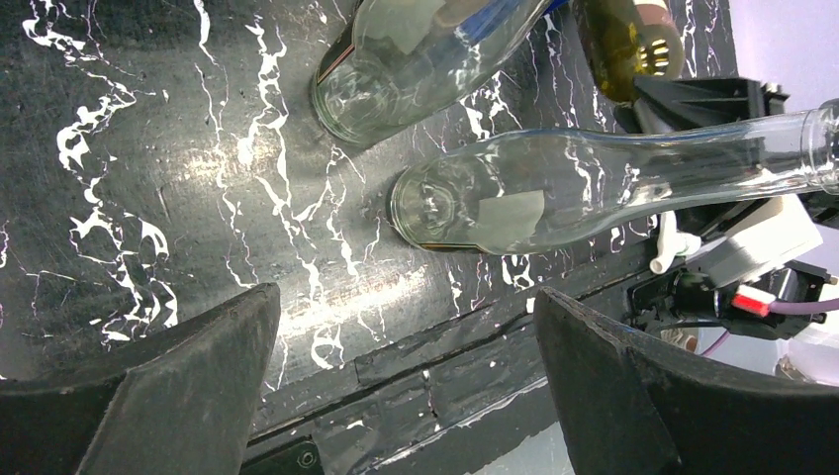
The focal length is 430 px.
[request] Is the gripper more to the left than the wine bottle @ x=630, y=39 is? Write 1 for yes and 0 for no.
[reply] 1
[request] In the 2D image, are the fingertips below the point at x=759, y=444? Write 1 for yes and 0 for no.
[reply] 0
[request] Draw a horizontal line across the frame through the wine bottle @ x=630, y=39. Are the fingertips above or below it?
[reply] below
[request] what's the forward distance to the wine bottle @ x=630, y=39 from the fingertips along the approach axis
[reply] approx. 0.287m
